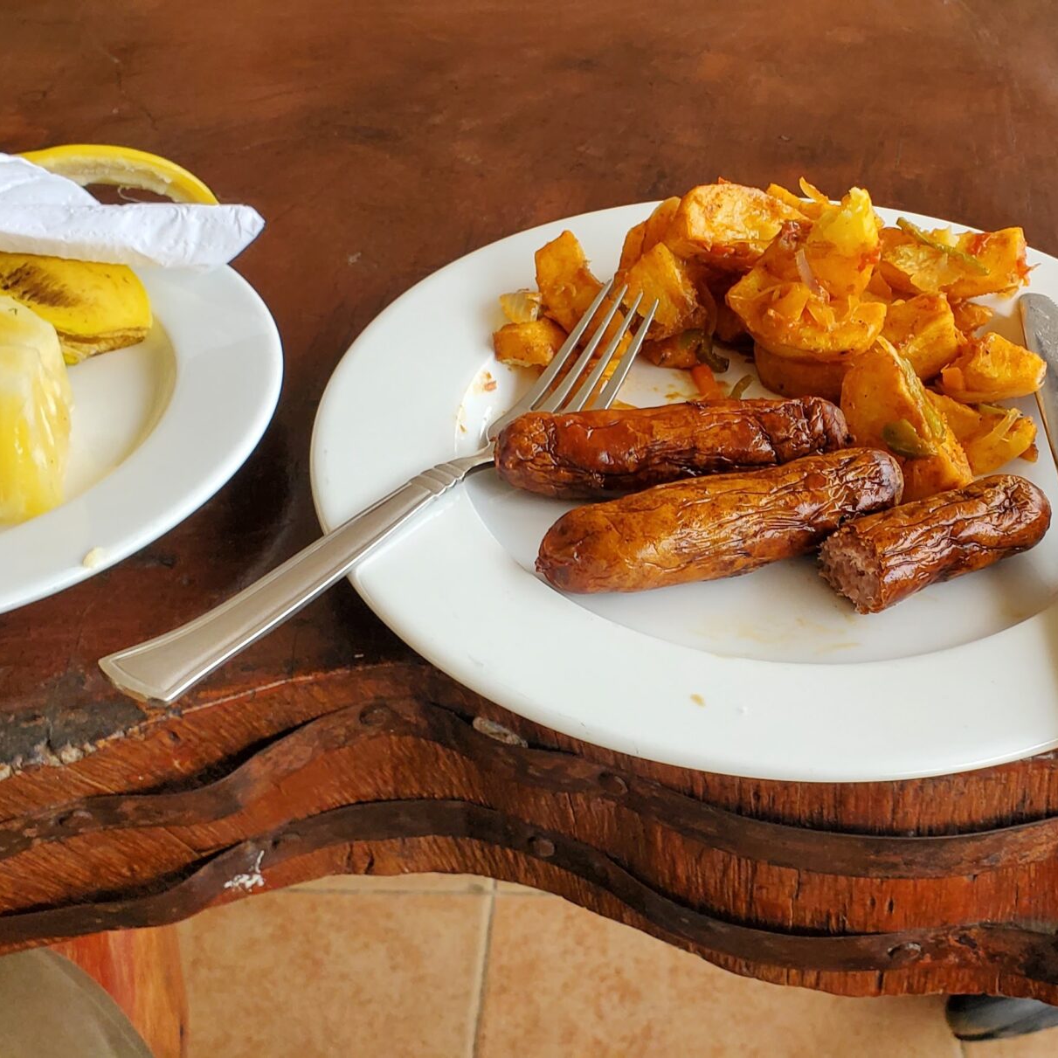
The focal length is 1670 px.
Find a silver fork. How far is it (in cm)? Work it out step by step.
Pixel: (381, 520)
Edges: (130, 694), (653, 314)
Span in pixels = √((653 − 130)² + (694 − 314)²) = 646 px
Physical span ≈ 16.8 cm
Depth = focal length × physical span ÷ span in pixels = 1670 × 16.8 ÷ 646 = 43.4 cm
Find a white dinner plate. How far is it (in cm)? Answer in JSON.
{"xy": [788, 620], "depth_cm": 46.6}
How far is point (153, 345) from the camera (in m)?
0.528
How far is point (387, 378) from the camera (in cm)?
51.0
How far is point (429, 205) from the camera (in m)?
0.665
